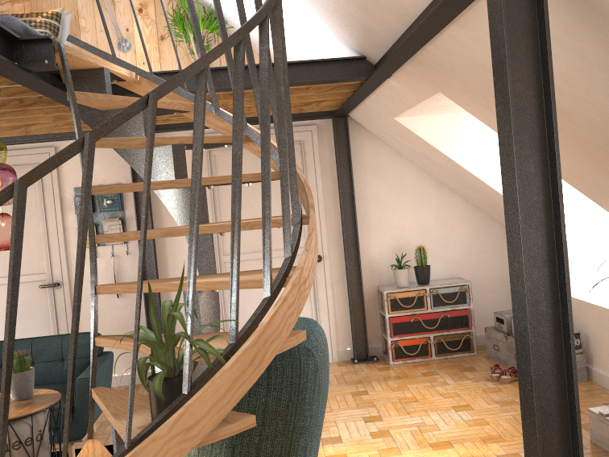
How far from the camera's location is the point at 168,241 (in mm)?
6823

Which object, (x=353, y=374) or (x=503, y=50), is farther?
(x=353, y=374)

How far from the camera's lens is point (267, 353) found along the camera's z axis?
2656mm

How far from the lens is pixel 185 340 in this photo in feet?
8.26

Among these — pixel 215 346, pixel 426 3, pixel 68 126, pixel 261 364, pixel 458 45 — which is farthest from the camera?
pixel 68 126

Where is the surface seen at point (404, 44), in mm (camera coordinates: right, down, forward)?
(491, -899, 3463)

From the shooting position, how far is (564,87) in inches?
118

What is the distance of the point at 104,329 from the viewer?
682cm

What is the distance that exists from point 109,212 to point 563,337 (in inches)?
209

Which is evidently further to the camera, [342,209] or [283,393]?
[342,209]

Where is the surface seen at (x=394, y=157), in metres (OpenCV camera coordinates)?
(0.88, -0.69, 6.92)

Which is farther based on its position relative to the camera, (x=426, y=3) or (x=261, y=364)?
(x=426, y=3)

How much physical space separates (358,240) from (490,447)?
2770 millimetres

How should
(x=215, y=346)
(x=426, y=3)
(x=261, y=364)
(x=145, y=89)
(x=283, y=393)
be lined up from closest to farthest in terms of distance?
(x=261, y=364), (x=215, y=346), (x=426, y=3), (x=283, y=393), (x=145, y=89)

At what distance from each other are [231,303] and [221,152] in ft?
14.1

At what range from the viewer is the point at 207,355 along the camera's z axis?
2.54 m

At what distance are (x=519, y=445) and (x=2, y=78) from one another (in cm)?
366

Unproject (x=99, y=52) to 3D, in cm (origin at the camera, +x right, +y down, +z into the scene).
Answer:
(-123, -105, 430)

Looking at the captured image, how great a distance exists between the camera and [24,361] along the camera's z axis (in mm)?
4260

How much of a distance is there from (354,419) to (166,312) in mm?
2881

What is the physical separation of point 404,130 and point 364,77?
1.37m

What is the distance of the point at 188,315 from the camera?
2.52 metres

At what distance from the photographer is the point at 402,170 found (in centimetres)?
693
